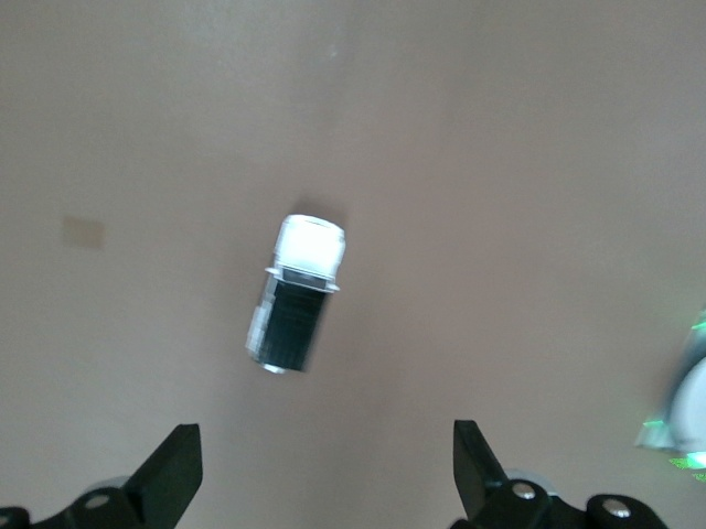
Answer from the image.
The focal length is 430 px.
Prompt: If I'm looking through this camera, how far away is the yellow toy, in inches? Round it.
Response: This photo doesn't show any yellow toy.

Prompt: At which pixel can you see the white jeep toy, and how far away, in inches?
Response: <297, 294>, 14 inches

